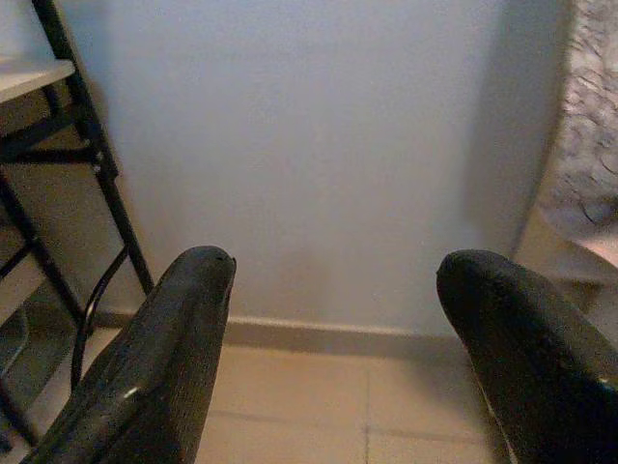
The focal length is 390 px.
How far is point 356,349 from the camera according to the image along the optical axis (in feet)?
2.991

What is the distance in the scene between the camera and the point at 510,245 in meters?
0.716

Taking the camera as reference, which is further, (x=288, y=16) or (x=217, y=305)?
(x=288, y=16)

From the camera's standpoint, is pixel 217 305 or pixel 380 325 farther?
pixel 380 325

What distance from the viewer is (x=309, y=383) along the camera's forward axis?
0.858 meters

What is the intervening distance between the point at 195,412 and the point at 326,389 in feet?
2.756

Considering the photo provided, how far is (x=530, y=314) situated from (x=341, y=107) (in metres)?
0.600

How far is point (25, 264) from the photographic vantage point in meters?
0.736

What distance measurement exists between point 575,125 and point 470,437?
642 mm

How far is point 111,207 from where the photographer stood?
0.728 meters

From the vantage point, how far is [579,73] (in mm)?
378

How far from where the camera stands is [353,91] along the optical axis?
61.4 cm

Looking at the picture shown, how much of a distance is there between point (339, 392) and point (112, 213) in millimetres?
589

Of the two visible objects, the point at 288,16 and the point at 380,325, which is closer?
the point at 288,16

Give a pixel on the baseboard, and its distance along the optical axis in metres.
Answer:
(328, 337), 0.935 metres

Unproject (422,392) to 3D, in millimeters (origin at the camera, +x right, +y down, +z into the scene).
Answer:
(241, 352, 832)

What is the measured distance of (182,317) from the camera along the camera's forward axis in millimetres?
67

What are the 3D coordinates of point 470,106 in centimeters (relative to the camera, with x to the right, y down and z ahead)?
(24.8, -18.5, 59.9)
